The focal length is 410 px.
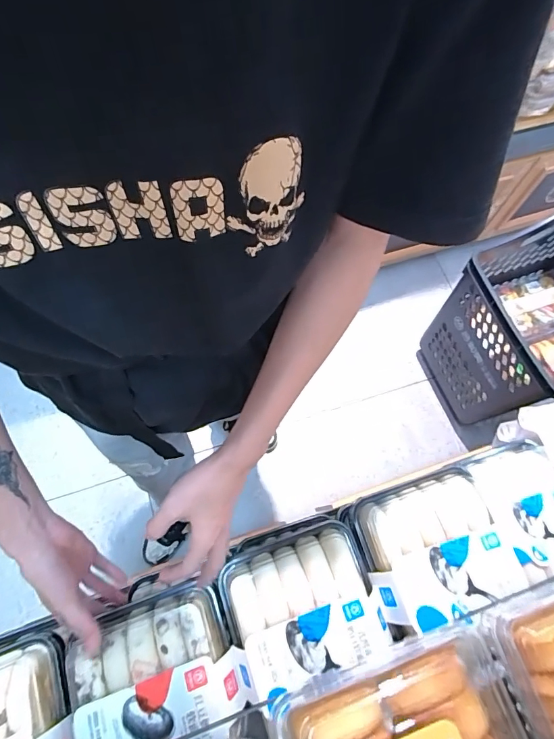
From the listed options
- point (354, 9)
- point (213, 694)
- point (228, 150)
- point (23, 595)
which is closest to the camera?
point (354, 9)

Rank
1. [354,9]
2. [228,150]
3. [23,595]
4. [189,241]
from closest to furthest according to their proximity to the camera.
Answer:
[354,9] → [228,150] → [189,241] → [23,595]

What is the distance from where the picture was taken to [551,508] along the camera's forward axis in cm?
52.7

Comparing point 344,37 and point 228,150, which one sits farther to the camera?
point 228,150

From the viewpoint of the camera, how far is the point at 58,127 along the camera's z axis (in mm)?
178

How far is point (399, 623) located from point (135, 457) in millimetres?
390

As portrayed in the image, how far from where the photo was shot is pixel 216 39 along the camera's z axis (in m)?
0.158

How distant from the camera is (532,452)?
574 mm

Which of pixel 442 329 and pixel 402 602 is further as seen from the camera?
pixel 442 329

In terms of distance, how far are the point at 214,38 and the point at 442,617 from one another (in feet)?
1.594

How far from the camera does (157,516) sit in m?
0.366

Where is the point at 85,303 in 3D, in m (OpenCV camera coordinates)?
(-0.119, -0.041, 0.254)

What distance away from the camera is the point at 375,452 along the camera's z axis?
1292mm

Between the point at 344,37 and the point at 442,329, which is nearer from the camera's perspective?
the point at 344,37

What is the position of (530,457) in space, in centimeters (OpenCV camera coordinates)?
(35.6, 12.4, 57.1)

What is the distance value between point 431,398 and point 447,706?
112.7cm

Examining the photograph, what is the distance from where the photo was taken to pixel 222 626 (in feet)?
1.411

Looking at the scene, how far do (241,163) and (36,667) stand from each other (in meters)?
0.495

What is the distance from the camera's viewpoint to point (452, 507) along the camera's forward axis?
1.518 ft

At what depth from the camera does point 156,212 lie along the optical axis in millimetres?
217

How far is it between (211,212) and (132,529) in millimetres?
1125

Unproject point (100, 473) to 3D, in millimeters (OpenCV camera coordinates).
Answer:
(-516, 305, 1188)

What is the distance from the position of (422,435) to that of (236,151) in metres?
1.225
